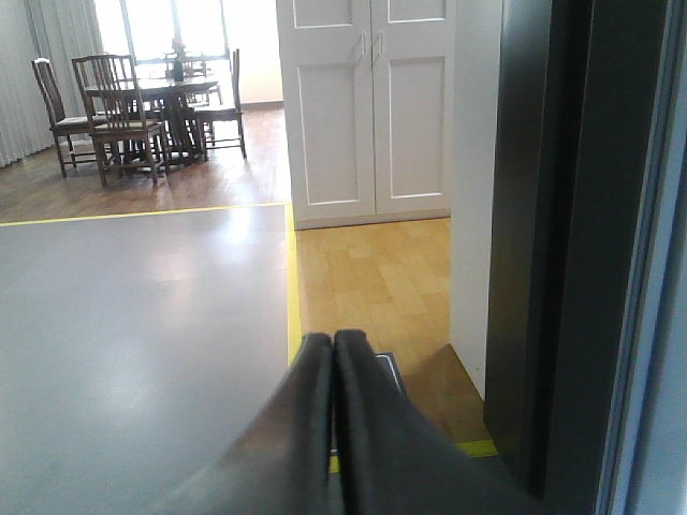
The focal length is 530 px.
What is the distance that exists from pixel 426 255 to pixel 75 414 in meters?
1.450

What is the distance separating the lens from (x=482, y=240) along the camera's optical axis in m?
1.331

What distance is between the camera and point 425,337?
1.745 meters

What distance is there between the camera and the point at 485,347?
138.2 centimetres

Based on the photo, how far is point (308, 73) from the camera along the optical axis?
7.944 ft

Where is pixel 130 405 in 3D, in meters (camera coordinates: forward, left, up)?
(1.540, 0.577, -0.479)

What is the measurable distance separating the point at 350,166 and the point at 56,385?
157.7cm

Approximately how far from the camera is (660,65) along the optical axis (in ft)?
0.834

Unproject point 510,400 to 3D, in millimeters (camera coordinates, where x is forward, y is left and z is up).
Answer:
(1159, -394, -352)

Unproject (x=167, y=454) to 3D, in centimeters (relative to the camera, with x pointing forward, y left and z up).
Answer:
(136.0, 41.3, -54.9)

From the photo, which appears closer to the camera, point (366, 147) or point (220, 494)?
point (220, 494)

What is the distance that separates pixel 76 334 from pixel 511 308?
5.077 feet

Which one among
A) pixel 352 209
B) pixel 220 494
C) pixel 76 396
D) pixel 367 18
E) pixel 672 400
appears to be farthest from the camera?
pixel 352 209

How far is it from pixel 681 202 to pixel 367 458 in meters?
0.273

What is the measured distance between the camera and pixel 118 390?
5.270 feet

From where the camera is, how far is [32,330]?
77.70 inches

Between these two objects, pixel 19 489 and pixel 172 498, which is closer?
pixel 172 498

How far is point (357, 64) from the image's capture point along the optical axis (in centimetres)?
242.0

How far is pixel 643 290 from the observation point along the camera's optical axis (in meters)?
0.293

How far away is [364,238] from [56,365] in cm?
138.4

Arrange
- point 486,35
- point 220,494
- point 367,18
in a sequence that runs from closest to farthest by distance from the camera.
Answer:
point 220,494, point 486,35, point 367,18

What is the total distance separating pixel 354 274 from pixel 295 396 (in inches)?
83.46

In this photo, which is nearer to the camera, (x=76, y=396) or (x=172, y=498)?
(x=172, y=498)
